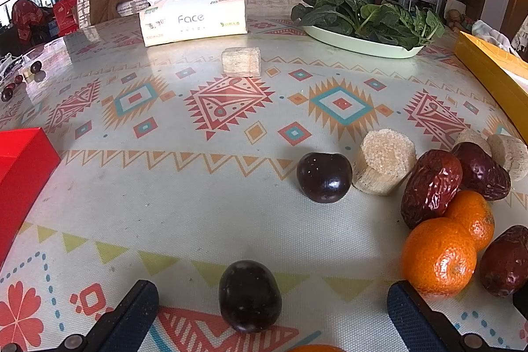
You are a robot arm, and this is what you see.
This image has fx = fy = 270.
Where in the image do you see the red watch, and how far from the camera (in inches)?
No red watch in view
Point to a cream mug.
Cream mug not visible
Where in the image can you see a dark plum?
<249, 295>
